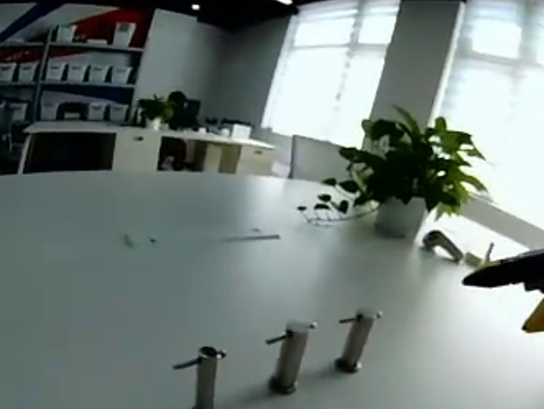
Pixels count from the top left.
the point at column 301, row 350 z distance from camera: 258 mm
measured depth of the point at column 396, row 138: 911 mm
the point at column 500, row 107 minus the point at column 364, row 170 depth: 1217 mm
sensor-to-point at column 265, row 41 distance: 4671 mm
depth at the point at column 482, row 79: 2293 mm
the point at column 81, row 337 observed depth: 278 mm
